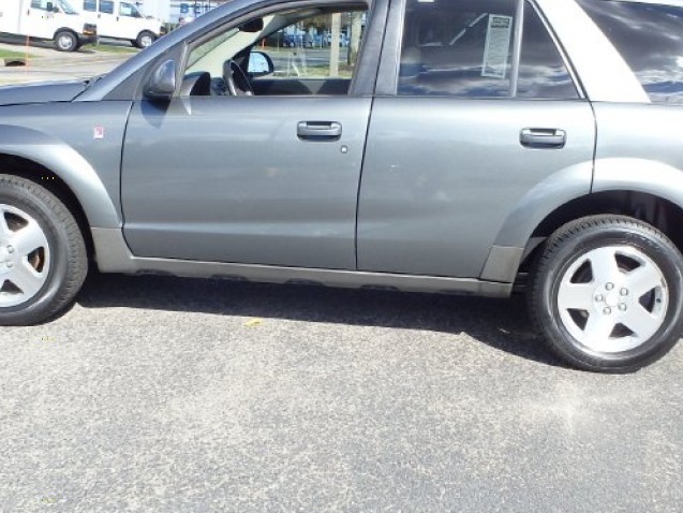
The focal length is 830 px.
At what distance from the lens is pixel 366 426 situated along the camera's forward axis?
3.34 meters

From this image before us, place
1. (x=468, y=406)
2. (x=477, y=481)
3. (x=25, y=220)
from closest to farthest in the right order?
(x=477, y=481) → (x=468, y=406) → (x=25, y=220)

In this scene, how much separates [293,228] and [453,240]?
76cm

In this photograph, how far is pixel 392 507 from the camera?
2.81 m

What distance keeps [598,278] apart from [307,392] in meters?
1.44

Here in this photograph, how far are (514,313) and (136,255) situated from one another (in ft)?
6.89

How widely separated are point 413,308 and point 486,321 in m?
0.43

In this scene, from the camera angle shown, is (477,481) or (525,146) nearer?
(477,481)

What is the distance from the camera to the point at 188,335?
4.22 m

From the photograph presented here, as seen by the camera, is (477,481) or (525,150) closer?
(477,481)

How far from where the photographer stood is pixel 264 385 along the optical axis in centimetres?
366

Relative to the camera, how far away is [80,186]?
409 centimetres

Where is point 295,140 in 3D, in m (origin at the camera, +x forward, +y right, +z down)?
(3.91, -0.22, -0.55)

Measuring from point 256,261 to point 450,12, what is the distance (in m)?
1.53

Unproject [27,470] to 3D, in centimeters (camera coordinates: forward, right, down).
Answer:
(296, -108, 73)

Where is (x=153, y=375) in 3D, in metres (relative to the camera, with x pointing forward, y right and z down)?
(3.75, -0.83, 0.52)

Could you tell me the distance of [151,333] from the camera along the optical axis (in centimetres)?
424

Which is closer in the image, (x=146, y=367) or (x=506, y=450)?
(x=506, y=450)

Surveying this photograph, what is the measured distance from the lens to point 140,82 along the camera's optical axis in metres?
4.08

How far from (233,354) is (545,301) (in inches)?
58.6

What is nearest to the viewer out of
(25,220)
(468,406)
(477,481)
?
(477,481)

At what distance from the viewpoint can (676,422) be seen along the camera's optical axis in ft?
11.3

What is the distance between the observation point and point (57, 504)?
9.09ft
